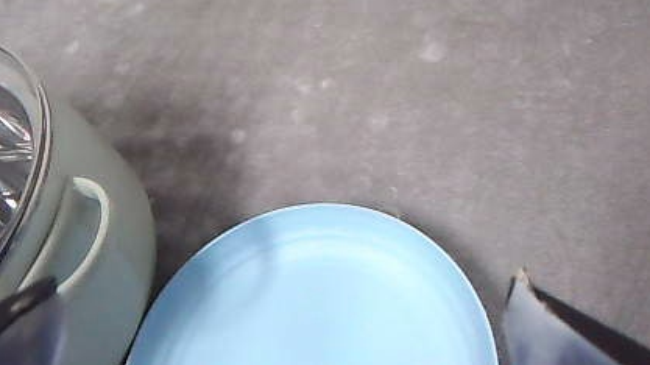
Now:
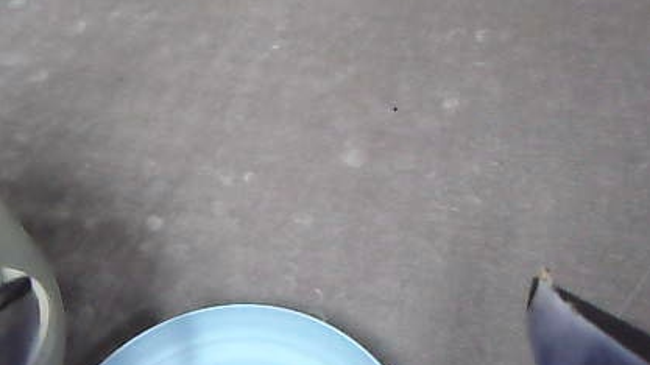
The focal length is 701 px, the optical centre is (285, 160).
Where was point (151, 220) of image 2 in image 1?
[235, 133]
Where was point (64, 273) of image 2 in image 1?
[158, 187]
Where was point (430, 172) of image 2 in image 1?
[515, 58]
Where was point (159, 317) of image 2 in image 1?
[240, 220]
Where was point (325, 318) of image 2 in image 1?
[398, 215]
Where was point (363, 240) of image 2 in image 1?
[440, 135]
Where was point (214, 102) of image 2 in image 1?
[293, 13]
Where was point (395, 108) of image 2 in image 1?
out of view
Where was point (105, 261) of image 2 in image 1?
[194, 174]
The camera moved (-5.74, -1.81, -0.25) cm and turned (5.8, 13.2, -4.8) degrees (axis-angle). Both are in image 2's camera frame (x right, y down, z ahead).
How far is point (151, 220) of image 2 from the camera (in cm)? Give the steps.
Same point in image 1: (235, 133)
Lens distortion: small
Without the rotation = (235, 133) rotated by (-5.8, -13.2, 4.8) degrees = (66, 193)
Parallax in x = 66 − 151 = -85 px
Pixels from centre = 66 − 285 = -219 px
Depth = (focal length × move right − pixels from centre × move ahead) ÷ parallax = (701 × (-5.74) − (-219) × (-0.25)) ÷ (-85) = (-4023.74 − 54.75) ÷ (-85) = -4078.49 ÷ (-85) = 48.0 cm
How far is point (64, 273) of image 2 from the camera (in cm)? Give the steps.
Same point in image 1: (158, 187)
Lens distortion: small
Without the rotation = (158, 187) rotated by (-5.8, -13.2, 4.8) degrees = (-26, 245)
Parallax in x = -26 − 64 = -90 px
Pixels from centre = -26 − 285 = -311 px
Depth = (focal length × move right − pixels from centre × move ahead) ÷ parallax = (701 × (-5.74) − (-311) × (-0.25)) ÷ (-90) = (-4023.74 − 77.75) ÷ (-90) = -4101.49 ÷ (-90) = 45.6 cm
